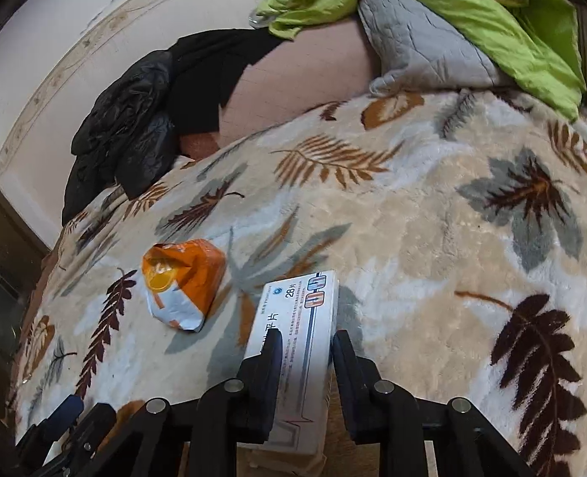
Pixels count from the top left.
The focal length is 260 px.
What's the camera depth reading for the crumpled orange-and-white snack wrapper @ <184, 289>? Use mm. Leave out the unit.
157
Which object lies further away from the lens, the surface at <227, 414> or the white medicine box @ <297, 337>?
white medicine box @ <297, 337>
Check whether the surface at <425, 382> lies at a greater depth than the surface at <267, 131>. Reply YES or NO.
NO
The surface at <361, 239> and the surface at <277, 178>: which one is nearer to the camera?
surface at <361, 239>
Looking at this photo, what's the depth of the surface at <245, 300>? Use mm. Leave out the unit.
179
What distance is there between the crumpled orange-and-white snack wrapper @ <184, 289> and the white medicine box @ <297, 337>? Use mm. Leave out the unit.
85
